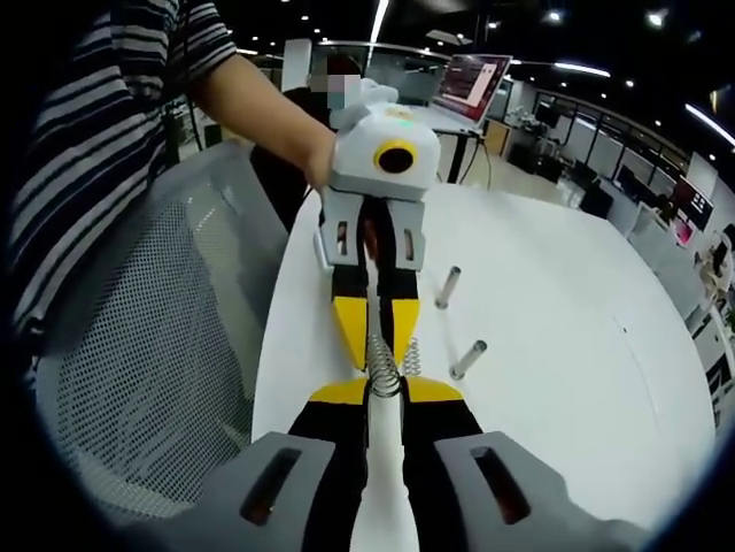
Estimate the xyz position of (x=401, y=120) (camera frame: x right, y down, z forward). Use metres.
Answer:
(0.015, -0.095, 0.130)

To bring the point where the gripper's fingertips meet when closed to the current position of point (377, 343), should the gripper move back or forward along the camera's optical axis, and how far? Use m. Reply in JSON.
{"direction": "forward", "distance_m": 0.028}

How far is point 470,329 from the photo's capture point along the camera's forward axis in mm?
264

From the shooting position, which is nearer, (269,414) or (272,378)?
(269,414)

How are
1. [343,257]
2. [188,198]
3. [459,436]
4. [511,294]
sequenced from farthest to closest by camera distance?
[511,294] > [188,198] > [343,257] > [459,436]

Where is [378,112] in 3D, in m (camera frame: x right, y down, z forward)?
(0.001, -0.103, 0.131)

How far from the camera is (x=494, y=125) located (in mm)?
3619

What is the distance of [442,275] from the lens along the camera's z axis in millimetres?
328

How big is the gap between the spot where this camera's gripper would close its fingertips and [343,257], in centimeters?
8.6

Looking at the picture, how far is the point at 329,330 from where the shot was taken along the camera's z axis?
0.812 feet

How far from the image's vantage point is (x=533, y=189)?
3.084m

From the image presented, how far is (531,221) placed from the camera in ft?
1.644

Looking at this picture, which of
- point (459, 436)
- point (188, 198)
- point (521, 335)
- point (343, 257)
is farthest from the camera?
point (521, 335)

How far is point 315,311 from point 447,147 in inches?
151.42

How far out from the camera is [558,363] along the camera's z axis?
0.750ft

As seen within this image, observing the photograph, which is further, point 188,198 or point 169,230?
point 188,198

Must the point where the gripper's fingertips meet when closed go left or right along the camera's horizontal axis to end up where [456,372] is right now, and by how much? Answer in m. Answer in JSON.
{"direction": "right", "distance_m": 0.073}

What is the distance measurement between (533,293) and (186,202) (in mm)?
467

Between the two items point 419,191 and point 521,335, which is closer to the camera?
point 419,191

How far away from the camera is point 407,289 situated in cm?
16.9

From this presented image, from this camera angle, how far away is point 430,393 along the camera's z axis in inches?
3.41

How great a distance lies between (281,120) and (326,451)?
0.266m

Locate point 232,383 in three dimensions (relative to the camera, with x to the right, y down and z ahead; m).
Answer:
(-0.145, 0.110, 0.195)

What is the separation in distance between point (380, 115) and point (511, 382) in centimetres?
27.2

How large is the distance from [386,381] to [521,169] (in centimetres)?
517.5

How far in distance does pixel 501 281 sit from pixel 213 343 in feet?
1.239

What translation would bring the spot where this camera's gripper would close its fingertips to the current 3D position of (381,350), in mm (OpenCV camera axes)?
(-1, -14, 22)
